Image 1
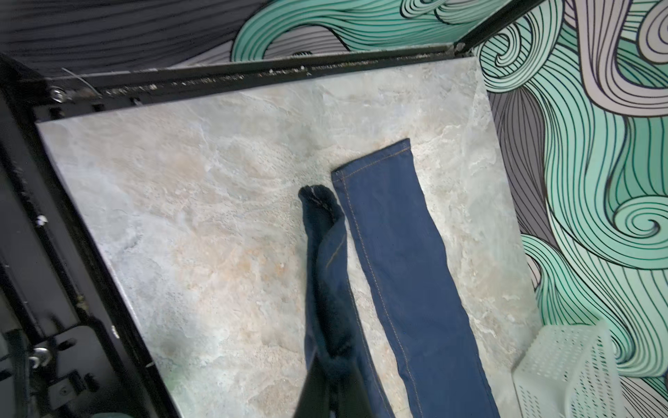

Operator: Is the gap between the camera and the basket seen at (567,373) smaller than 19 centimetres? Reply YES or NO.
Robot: NO.
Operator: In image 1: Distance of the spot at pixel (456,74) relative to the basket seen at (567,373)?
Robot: 57.2 centimetres.
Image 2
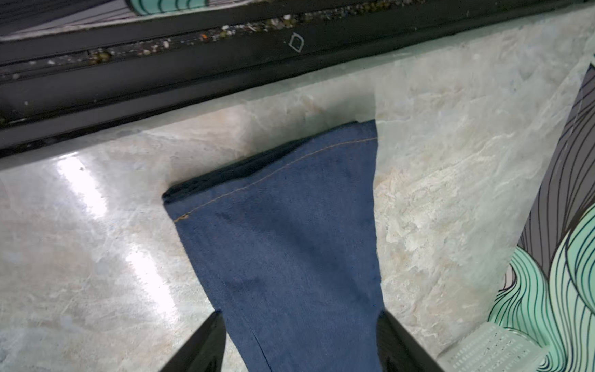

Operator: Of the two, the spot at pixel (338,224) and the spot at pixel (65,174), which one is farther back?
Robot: The spot at pixel (338,224).
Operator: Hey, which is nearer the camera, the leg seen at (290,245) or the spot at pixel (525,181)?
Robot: The leg seen at (290,245).
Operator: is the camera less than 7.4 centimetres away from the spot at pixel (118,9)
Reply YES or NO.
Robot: NO.
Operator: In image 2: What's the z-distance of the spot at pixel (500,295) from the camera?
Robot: 56.1 centimetres.
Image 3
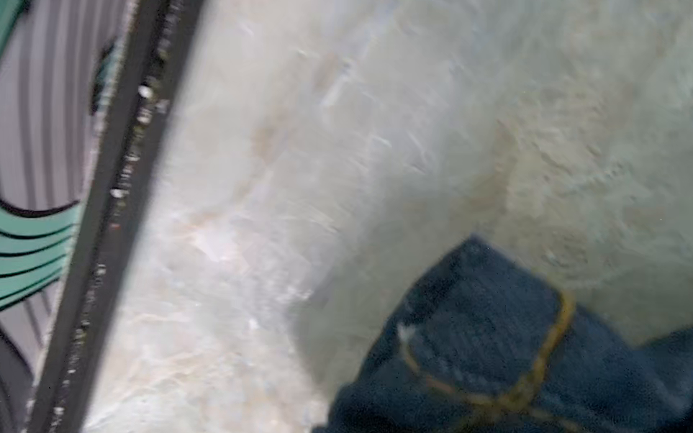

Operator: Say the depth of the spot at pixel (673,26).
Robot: 12.7 centimetres.
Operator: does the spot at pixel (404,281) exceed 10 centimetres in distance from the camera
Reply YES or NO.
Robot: YES.
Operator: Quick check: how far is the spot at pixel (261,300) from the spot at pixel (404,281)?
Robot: 5.5 centimetres.
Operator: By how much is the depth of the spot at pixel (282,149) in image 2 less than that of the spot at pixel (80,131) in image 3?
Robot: 4.3 centimetres.
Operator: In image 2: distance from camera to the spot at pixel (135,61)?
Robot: 16.3 centimetres.
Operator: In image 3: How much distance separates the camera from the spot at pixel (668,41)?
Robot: 12.8 centimetres.
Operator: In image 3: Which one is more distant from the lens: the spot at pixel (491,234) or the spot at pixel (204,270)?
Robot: The spot at pixel (204,270).
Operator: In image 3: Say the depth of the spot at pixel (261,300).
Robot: 18.3 centimetres.
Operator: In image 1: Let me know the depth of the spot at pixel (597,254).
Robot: 49.2 centimetres.
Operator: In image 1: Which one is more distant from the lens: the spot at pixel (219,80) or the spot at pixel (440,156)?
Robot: The spot at pixel (440,156).
